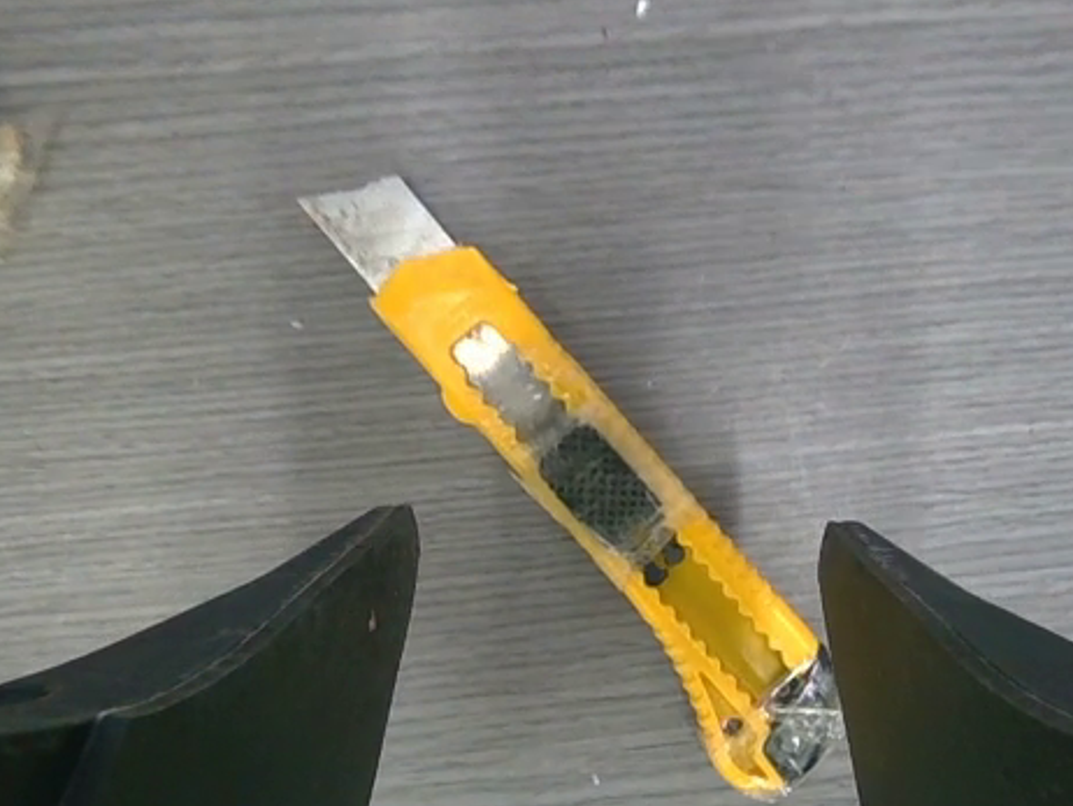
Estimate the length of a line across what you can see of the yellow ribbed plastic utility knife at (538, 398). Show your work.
Physical size ≈ 14.6 cm
Edges: (377, 182), (811, 762)
Size in the image = √((811 − 377)² + (762 − 182)²) = 724 px
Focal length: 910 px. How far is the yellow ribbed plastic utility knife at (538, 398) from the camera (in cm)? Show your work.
Distance = focal length × physical size ÷ size in the image = 910 × 14.6 ÷ 724 = 18.4 cm
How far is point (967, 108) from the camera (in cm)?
18.4
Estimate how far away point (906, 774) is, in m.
0.105
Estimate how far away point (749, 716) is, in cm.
17.9
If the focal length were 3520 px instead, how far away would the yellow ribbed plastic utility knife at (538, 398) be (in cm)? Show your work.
Distance = focal length × physical size ÷ size in the image = 3520 × 14.6 ÷ 724 = 71.0 cm
